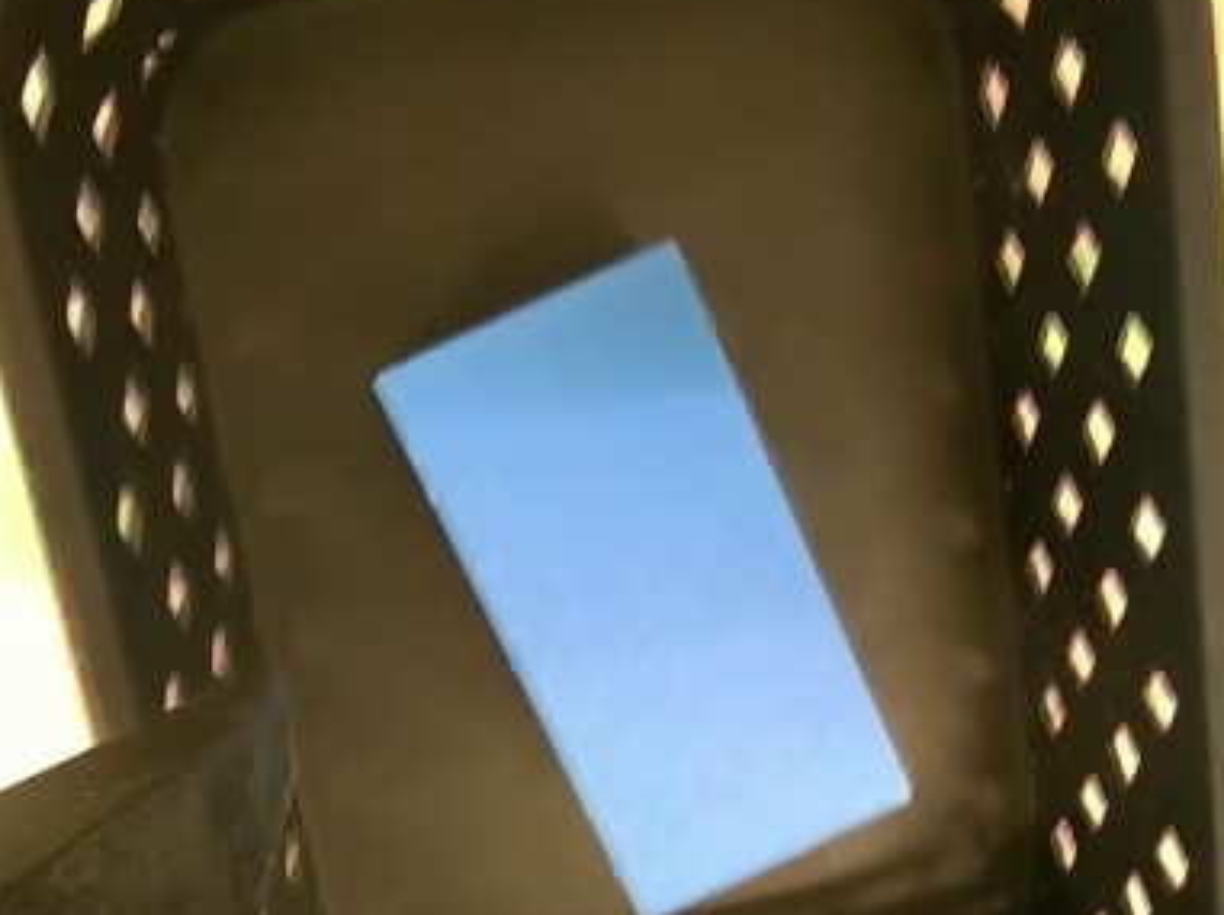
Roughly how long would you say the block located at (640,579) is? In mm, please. I'd say 79 mm.
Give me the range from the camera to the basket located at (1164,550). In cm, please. Looks like 16.2 cm.
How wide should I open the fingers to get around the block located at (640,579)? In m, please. I'd put it at 0.039 m.
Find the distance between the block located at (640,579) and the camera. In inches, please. Roughly 6.2 in from the viewpoint.
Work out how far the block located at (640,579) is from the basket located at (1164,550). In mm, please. My estimate is 68 mm.
